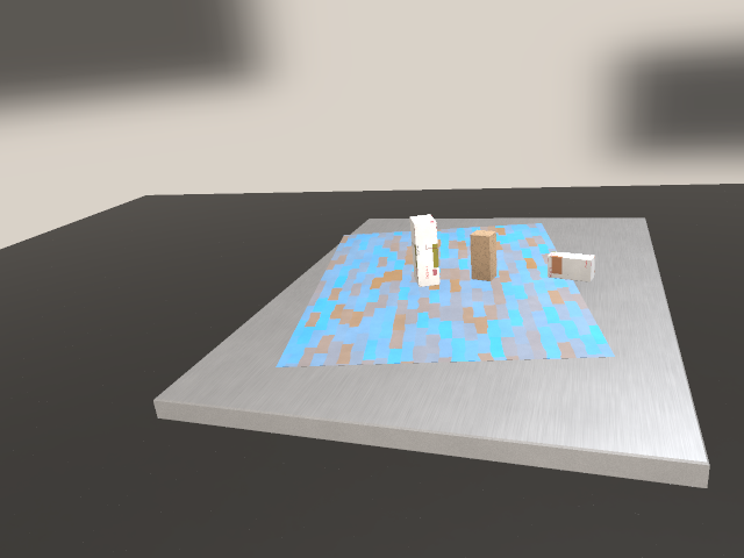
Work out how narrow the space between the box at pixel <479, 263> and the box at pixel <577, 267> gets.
8.4 centimetres
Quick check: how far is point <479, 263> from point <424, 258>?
9.4 centimetres
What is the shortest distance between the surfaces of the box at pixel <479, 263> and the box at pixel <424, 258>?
5.7 centimetres
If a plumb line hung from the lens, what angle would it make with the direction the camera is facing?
70 degrees
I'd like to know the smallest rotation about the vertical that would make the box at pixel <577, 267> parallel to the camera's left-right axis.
32 degrees
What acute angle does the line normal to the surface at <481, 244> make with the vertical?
90 degrees
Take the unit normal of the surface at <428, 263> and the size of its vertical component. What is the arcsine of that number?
0 degrees
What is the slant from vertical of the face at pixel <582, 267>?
0 degrees
